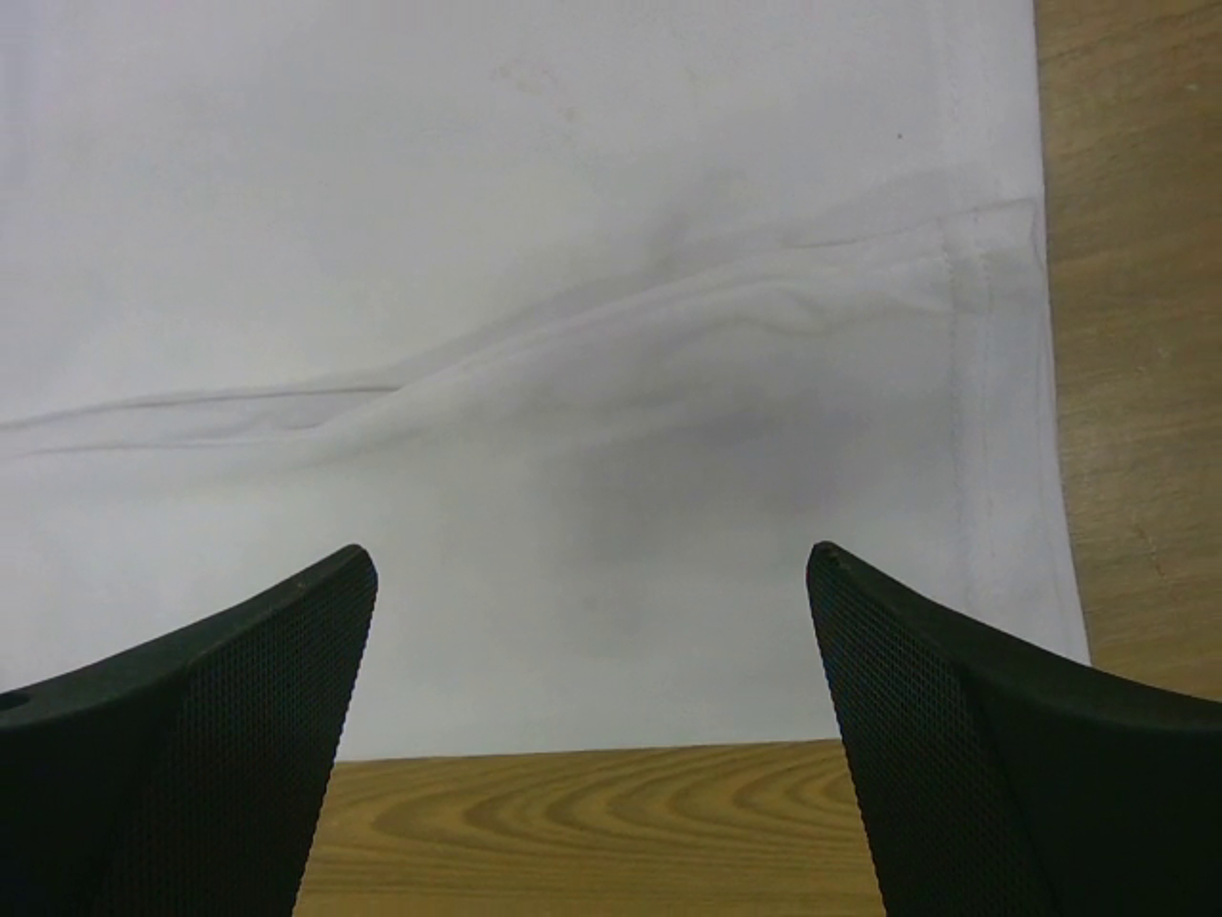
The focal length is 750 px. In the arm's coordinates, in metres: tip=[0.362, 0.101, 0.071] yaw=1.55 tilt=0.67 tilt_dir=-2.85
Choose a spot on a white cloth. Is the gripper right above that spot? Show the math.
White cloth: at (270, 201)
Spot straight below the gripper: (640, 488)
Error right in the image ≈ -0.102 m
Error up in the image ≈ 0.076 m
Image right, in the arm's axes = (cos(yaw), sin(yaw)) = (cos(1.55), sin(1.55)) = (0.021, 1.000)
Image up, in the arm's axes = (-sin(yaw), cos(yaw)) = (-1.000, 0.021)
Move = error right × image right + error up × image up = -0.102 × (0.021, 1.000) + 0.076 × (-1.000, 0.021) = (-0.078, -0.100) m
Goal = tip + move = (0.362, 0.101) + (-0.078, -0.100) = (0.284, 0.001) m
Length of the move = √((-0.078)² + (-0.100)²) = 0.127 m
Lined up (within 0.02 m)? 0.127 ≥ 0.02, so no
